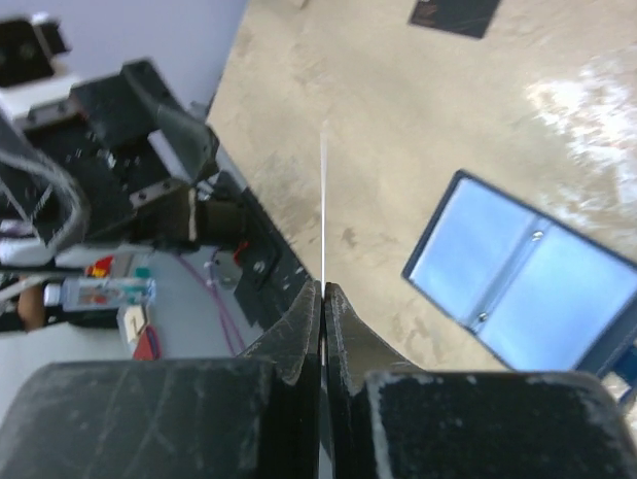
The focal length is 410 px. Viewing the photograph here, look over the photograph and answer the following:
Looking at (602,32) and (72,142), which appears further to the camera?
(72,142)

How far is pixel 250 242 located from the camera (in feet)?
1.769

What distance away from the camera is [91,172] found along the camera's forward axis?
0.917 ft

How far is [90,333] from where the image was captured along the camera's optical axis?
108.06 inches

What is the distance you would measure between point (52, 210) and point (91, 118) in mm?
75

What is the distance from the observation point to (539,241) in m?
0.261

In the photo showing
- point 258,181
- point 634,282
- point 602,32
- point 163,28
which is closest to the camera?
point 634,282

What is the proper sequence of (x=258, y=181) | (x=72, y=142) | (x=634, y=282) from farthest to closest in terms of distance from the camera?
(x=258, y=181) > (x=72, y=142) > (x=634, y=282)

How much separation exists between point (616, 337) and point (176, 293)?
663mm

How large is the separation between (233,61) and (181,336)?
18.14 inches

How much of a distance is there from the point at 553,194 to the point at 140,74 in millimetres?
300

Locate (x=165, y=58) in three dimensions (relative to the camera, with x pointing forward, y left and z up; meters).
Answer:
(0.644, 0.242, 0.286)

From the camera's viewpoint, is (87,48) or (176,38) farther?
(176,38)

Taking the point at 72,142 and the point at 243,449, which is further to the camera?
the point at 72,142

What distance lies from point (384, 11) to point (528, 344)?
0.326 metres

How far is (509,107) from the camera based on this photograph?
0.291 meters

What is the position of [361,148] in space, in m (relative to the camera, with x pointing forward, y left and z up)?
(0.405, -0.043, 0.090)

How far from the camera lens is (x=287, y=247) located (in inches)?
19.26

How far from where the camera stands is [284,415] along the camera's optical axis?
0.047 m

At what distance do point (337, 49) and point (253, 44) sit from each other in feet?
0.634

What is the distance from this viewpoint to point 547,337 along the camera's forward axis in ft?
0.826

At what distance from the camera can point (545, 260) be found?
257 millimetres

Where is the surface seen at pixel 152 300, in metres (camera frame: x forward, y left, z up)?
(0.820, 0.334, -0.123)
